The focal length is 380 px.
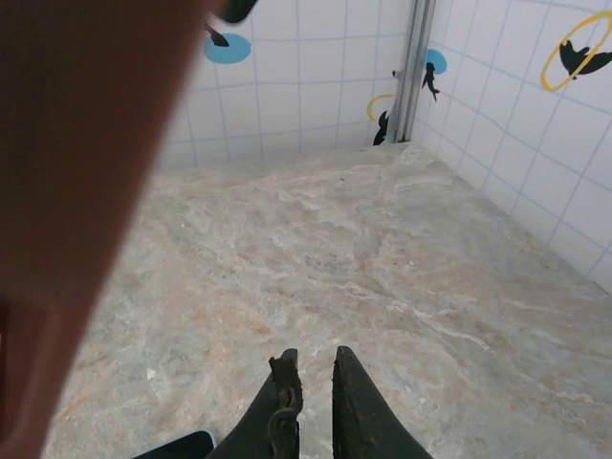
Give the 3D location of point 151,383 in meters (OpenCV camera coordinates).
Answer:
(-0.152, 0.148, 0.357)

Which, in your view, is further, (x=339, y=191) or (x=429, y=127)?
(x=429, y=127)

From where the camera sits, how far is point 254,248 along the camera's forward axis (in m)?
0.519

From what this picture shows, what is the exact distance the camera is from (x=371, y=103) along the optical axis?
0.811 metres

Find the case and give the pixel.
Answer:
(76, 172)

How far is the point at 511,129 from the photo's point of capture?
584 millimetres

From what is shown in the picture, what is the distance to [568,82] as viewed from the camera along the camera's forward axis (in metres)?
0.483

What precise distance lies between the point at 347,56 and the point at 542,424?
668 millimetres

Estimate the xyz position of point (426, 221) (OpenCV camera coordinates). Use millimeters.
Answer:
(180, -13, 578)

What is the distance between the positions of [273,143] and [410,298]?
0.477 metres

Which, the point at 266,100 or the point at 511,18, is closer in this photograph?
the point at 511,18

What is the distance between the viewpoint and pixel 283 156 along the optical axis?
747 mm

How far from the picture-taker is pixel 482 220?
0.584m

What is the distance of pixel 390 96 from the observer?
81.4cm

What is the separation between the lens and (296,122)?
78.3 cm

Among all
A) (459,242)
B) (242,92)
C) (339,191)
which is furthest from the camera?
(242,92)

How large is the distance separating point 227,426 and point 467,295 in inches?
12.21

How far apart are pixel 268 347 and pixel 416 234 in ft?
0.922
